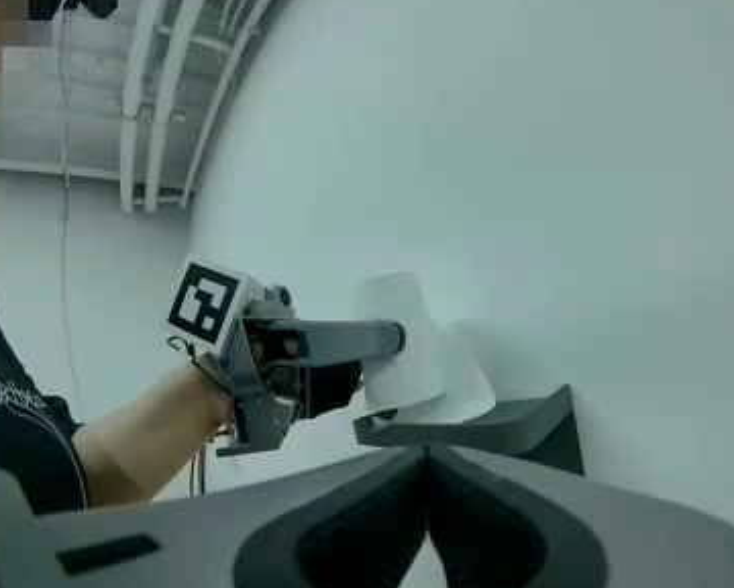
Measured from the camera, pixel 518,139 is 24 cm away.
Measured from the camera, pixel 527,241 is 23 cm away.
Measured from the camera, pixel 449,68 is 31 cm away.
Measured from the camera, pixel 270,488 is 7 cm away.
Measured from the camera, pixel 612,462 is 16 cm away.
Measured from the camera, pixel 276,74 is 85 cm away.
